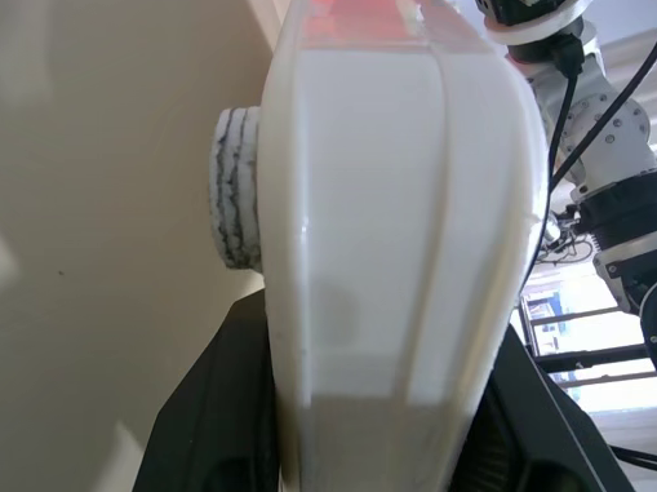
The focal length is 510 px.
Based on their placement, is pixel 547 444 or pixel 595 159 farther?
pixel 595 159

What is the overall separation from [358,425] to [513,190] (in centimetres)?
3.2

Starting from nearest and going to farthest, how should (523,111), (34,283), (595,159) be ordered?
(523,111)
(34,283)
(595,159)

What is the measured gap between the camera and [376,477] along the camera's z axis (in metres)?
0.066

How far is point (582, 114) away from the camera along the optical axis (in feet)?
0.998

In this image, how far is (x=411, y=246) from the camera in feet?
0.175

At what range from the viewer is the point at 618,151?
308mm

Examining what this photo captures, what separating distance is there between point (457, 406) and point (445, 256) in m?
0.019

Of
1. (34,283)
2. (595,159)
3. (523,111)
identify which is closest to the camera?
(523,111)

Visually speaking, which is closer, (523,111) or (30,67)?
(523,111)

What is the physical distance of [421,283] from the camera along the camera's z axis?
0.177ft

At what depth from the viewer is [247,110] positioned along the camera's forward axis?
2.45 inches

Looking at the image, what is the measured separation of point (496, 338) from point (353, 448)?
2.2cm

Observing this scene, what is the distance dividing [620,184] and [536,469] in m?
0.304

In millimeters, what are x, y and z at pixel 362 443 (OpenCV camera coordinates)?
(4, 24, 62)

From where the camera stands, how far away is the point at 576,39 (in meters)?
0.291

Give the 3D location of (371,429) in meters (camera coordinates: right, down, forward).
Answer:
(0.005, 0.022, 0.061)

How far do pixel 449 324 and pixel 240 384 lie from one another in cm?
2.6

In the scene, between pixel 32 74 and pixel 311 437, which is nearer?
pixel 311 437

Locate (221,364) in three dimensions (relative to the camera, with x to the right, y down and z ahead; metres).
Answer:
(-0.014, 0.015, 0.065)

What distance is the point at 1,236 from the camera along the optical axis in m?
0.080

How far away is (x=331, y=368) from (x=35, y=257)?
58 mm

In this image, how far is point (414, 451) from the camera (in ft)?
0.206
